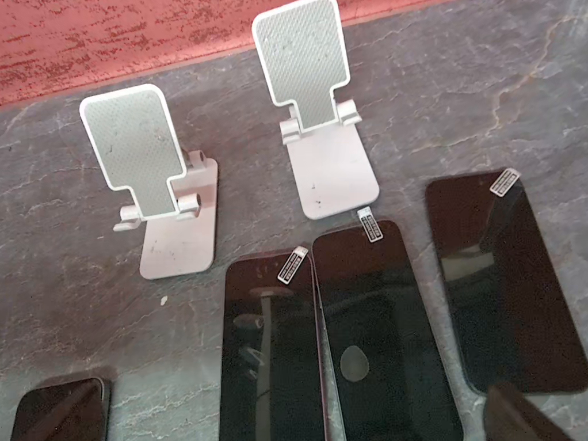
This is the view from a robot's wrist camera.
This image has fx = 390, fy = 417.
1. To centre the darker phone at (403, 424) in a zoomed-in view, which direction should the image itself be dragged, left or right?
A: left B: right
A
2. A person stands in front of the camera, facing it. Which of their hands, left or right, is nearer to the cropped stand at (127, 117)?
A: left B: right
B
3. Stitching this image onto the right end of a panorama, would the darker phone sit nearer the stitch line than the far edge?
A: no B: yes
A
